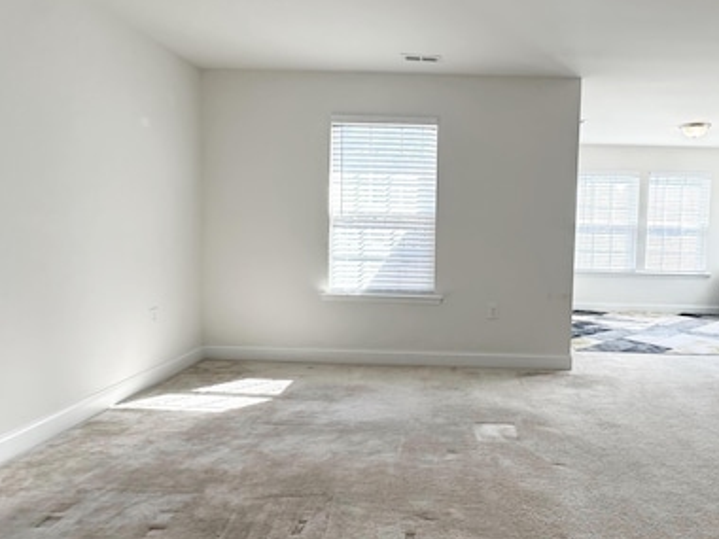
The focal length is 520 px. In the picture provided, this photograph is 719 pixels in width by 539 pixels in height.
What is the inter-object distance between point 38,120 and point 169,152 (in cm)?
123

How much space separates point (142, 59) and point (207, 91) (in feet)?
2.67

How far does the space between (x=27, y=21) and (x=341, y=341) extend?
293 cm

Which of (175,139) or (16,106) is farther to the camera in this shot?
(175,139)

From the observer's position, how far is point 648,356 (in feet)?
15.4

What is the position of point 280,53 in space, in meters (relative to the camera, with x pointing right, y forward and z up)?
(-0.55, 4.10, 1.63)

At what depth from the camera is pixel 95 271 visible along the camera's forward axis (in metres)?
3.54

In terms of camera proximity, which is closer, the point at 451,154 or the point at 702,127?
the point at 451,154

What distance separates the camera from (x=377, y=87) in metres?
4.45

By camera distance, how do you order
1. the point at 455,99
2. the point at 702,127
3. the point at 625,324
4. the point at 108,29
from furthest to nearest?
the point at 625,324 → the point at 702,127 → the point at 455,99 → the point at 108,29

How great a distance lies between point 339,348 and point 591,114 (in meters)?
3.69

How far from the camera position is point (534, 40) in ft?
10.9

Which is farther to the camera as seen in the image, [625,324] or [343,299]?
[625,324]

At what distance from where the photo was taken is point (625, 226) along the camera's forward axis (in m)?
7.31

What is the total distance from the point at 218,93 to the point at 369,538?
384 cm

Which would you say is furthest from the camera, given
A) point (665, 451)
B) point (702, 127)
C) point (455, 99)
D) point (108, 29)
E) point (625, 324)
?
point (625, 324)

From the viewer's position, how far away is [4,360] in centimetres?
293

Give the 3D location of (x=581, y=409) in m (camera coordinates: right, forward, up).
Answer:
(1.51, 3.33, -0.95)

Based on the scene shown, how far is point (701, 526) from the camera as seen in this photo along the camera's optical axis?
6.33ft

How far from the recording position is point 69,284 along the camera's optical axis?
10.9 ft

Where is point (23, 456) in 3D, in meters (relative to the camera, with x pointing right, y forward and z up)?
(-1.63, 3.00, -0.94)

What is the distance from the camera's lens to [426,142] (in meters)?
4.44

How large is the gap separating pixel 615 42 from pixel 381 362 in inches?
121
